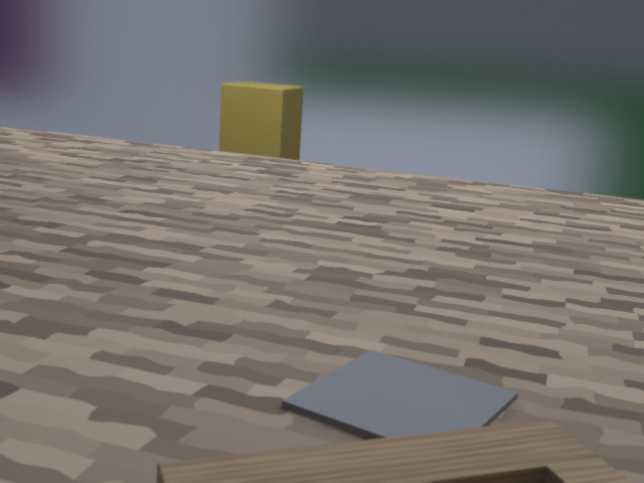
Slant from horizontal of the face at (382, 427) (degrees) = 0
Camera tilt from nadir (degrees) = 76
